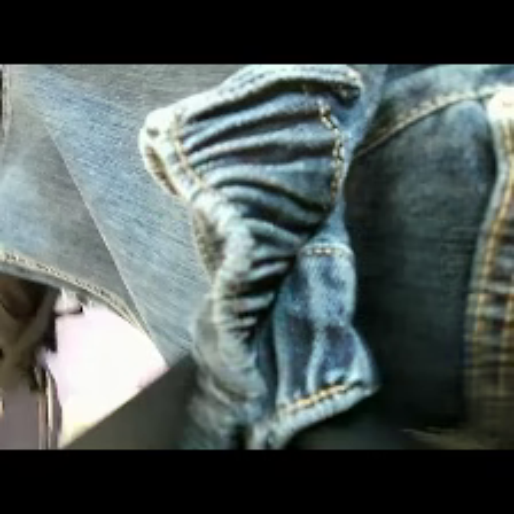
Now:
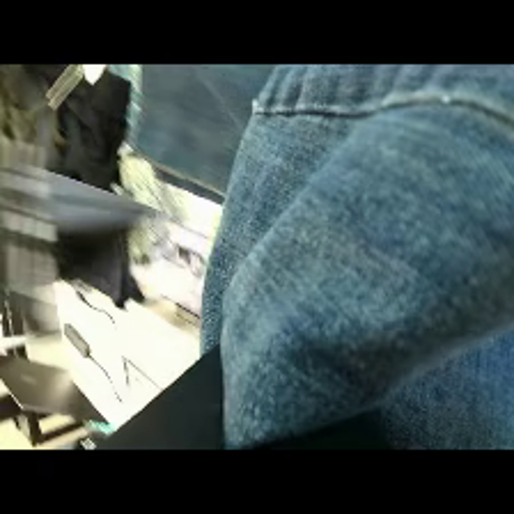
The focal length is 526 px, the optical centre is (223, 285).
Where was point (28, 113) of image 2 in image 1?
out of view
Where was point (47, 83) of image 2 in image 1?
out of view
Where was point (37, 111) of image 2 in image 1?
out of view
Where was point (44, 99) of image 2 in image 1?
out of view
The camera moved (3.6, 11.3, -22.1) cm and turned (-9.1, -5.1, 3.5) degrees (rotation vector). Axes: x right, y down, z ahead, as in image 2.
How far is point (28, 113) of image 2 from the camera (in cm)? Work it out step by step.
In image 1: out of view, so can't triangulate
Depth by eye ~ 77.2 cm
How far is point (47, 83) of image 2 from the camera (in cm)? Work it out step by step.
In image 1: out of view, so can't triangulate
Depth by eye ~ 74.5 cm
